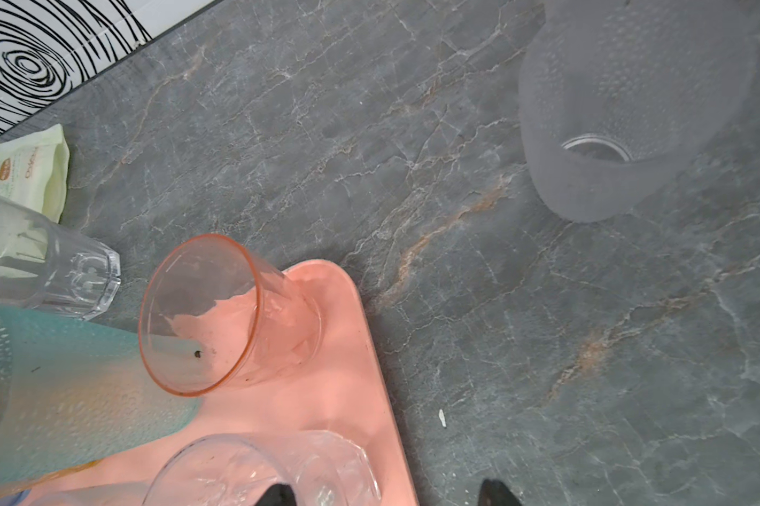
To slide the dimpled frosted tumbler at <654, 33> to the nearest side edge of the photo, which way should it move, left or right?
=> right
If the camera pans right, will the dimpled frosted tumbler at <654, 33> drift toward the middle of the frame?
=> yes
